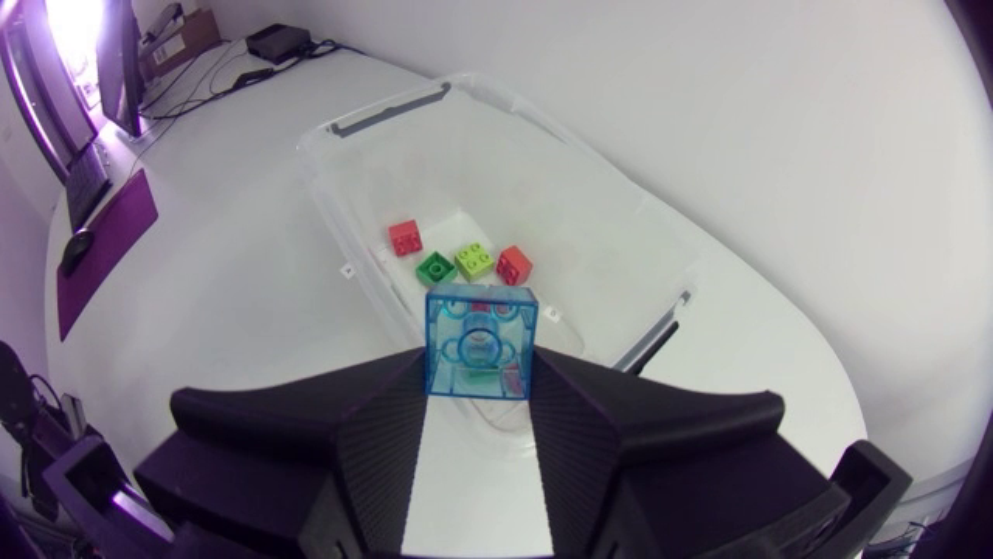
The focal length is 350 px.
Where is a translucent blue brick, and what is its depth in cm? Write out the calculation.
Position in the image: (481, 345)
Opposite edges: (426, 339), (535, 345)
Apparent span = √((535 − 426)² + (345 − 339)²) = 109 px
Actual span ≈ 3.1 cm
Depth = focal length × actual span / apparent span = 350 × 3.1 / 109 = 10.0 cm
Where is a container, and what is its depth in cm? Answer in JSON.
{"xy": [396, 106], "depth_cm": 29.0}
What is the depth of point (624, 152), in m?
0.48
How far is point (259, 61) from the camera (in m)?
0.71
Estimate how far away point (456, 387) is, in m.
0.10
